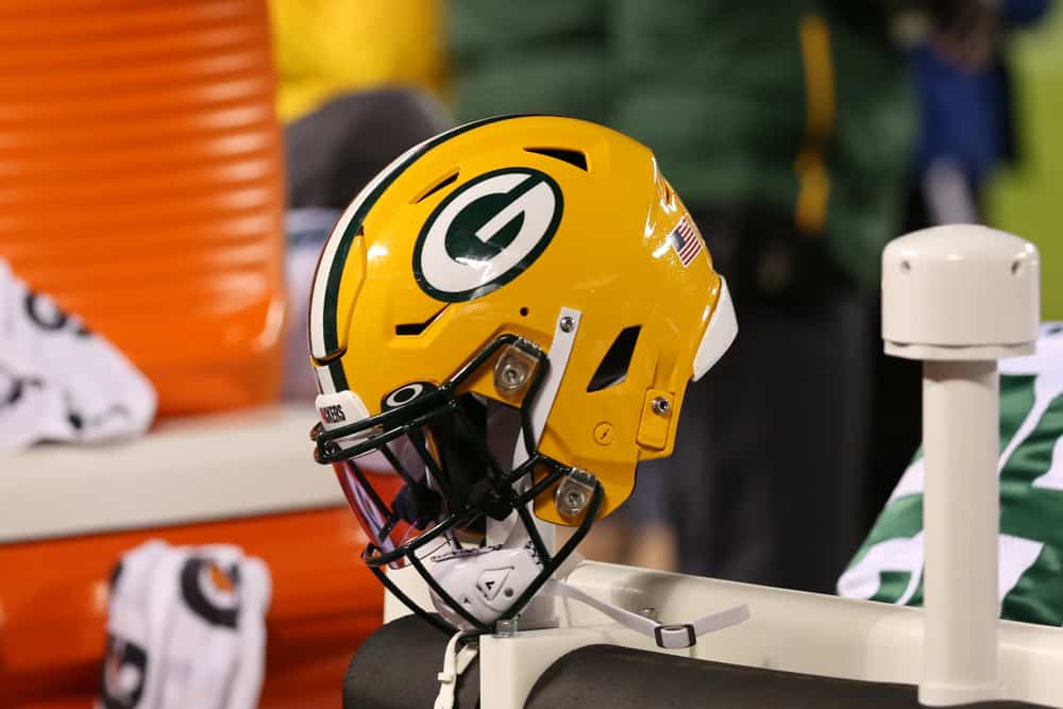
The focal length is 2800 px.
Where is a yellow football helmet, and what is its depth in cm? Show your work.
Pixel: (505, 345)
Opposite edges: (437, 622), (590, 124)
Size in the image = √((590 − 437)² + (622 − 124)²) = 521 px
Physical size ≈ 36.4 cm
Distance from the camera = focal length × physical size ÷ size in the image = 2800 × 36.4 ÷ 521 = 195.6 cm
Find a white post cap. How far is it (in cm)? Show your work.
Pixel: (960, 294)
Opposite edges: (882, 296), (1039, 292)
Size in the image = √((1039 − 882)² + (296 − 292)²) = 157 px
Physical size ≈ 9.4 cm
Distance from the camera = focal length × physical size ÷ size in the image = 2800 × 9.4 ÷ 157 = 167.6 cm
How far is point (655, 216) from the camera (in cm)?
199.8
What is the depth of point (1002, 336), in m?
1.680
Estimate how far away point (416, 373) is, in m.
1.928
